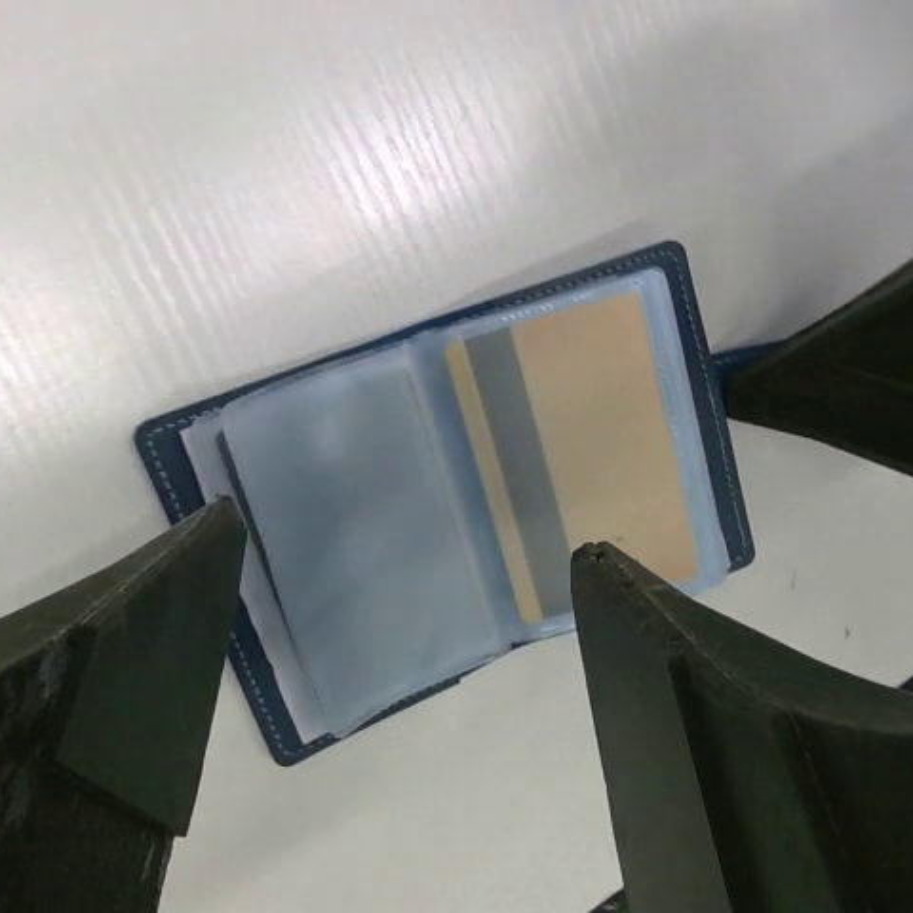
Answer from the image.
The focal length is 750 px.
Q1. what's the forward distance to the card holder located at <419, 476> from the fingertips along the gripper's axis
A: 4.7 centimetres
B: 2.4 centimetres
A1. A

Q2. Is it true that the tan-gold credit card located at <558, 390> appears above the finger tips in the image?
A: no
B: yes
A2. B

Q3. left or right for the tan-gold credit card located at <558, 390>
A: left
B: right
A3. B

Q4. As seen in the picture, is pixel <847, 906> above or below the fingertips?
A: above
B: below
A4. B

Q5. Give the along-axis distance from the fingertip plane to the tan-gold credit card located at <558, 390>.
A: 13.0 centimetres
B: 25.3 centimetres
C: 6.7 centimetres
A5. C

